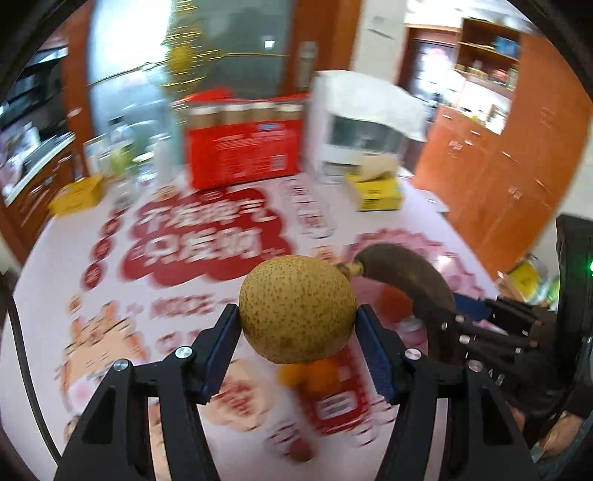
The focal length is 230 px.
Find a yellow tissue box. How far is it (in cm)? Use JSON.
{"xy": [380, 194], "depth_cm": 48.7}
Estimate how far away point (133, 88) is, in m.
0.392
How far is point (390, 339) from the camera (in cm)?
8.2
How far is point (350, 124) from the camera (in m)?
0.463
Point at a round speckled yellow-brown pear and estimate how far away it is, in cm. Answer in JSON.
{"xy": [297, 304], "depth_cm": 9.3}
